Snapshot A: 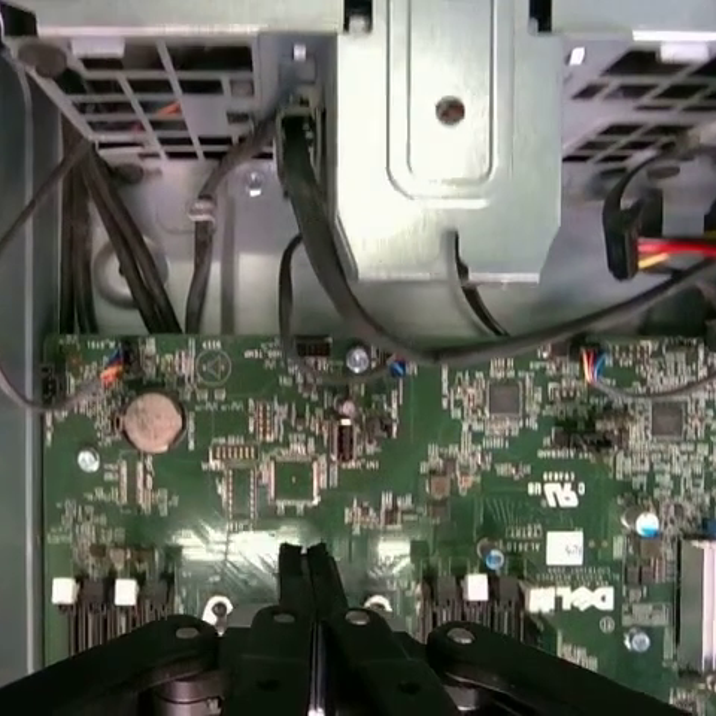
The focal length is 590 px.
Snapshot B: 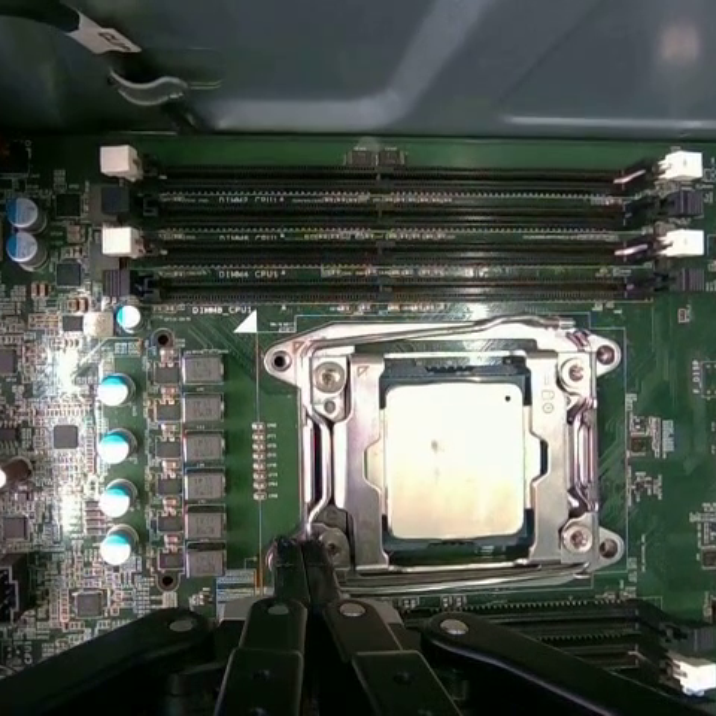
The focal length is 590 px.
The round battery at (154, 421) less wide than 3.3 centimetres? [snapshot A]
yep
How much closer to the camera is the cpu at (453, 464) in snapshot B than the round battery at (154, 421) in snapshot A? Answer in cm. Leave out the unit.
4.1
